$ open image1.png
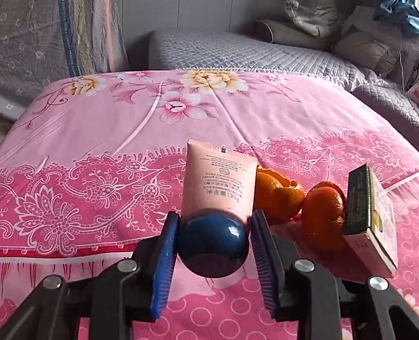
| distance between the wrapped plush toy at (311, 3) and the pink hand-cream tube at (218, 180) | 1.943 m |
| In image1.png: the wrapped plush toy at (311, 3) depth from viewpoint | 1.454 m |
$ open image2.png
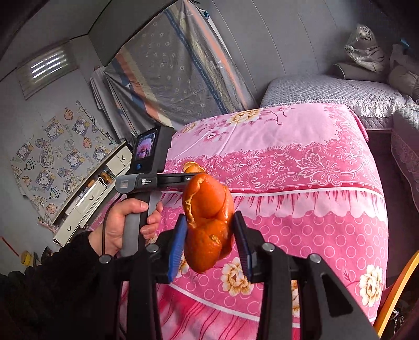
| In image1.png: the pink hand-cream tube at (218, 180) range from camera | 0.125 m |
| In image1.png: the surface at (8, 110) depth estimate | 1.069 m |
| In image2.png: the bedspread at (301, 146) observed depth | 0.283 m |
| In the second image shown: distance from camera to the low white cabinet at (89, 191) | 1.843 m |
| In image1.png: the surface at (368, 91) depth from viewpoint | 1.031 m |
